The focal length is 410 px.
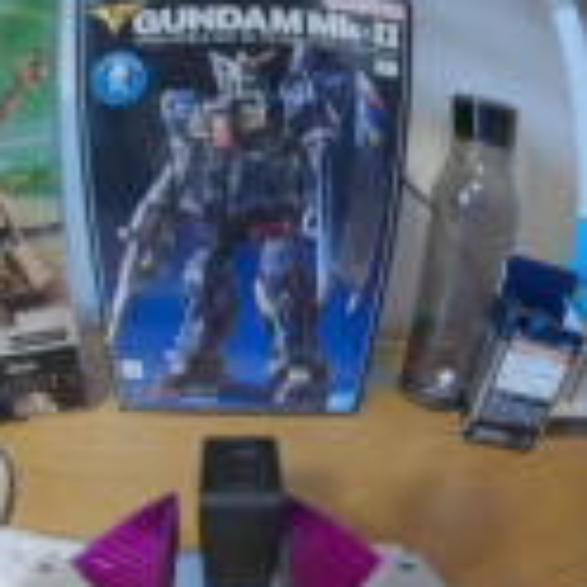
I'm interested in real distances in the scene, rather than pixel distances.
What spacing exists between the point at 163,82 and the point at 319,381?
22.6cm

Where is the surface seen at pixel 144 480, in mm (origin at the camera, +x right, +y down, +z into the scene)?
(-95, 122, 239)

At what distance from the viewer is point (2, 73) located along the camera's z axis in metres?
0.192

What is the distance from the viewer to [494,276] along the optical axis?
289 millimetres

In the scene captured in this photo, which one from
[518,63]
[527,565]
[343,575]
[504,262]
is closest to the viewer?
[343,575]

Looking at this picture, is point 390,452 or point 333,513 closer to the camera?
point 333,513

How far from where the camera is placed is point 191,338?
0.275m

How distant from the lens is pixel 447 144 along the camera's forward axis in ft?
1.345

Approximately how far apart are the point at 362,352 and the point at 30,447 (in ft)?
0.843

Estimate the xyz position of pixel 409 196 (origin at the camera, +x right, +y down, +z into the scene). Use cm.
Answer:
(12.7, -10.4, 42.5)

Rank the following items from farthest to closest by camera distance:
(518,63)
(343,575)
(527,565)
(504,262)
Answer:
(518,63) → (504,262) → (527,565) → (343,575)

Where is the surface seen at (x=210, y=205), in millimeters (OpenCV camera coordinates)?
(-47, -52, 235)

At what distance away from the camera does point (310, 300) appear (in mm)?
272

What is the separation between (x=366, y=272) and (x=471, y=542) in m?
0.190

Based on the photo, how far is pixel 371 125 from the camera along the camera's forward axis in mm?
224

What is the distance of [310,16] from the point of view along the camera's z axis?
19.1cm

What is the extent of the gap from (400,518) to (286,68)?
0.900 ft

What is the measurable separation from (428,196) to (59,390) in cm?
40.4

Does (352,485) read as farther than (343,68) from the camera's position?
Yes

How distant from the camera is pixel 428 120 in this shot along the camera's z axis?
0.399 metres

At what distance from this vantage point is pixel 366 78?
0.693 feet

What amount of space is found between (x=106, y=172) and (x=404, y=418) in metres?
0.286
